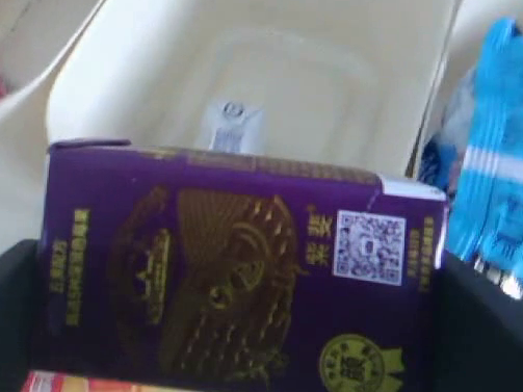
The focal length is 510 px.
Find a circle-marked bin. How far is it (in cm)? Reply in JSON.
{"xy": [310, 18], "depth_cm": 41.3}
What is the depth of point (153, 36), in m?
0.342
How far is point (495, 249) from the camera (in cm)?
19.8
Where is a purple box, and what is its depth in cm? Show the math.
Pixel: (261, 278)
Opposite edges: (40, 253), (431, 298)
Apparent size = √((431 − 40)² + (298 − 253)²) = 394 px
True size ≈ 7.0 cm
Depth = focal length × true size ÷ apparent size = 510 × 7.0 ÷ 394 = 9.1 cm
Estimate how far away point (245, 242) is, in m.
0.089
